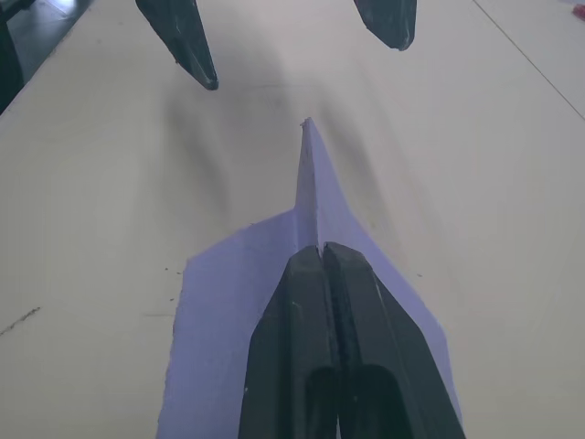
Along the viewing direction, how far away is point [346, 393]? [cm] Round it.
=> 6 cm
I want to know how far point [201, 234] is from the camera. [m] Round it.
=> 0.14 m
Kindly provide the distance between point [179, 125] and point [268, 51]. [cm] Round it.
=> 9 cm
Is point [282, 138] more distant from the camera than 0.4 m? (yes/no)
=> no
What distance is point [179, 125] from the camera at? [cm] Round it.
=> 17 cm
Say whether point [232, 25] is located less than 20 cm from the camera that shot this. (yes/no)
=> no
